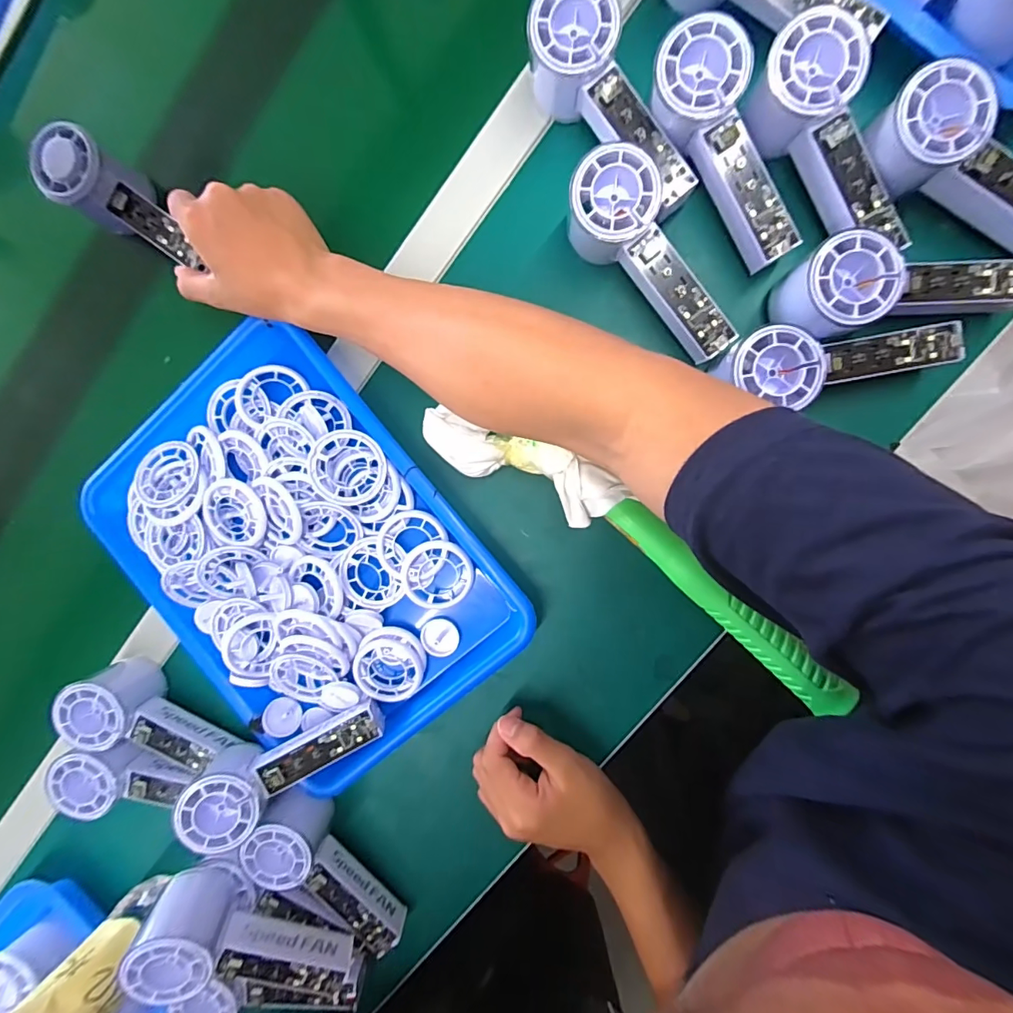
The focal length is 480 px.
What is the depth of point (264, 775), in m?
0.356
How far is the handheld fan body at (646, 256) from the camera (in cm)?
33.3
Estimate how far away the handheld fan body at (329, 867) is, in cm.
39.1
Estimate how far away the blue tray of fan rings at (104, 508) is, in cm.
39.7
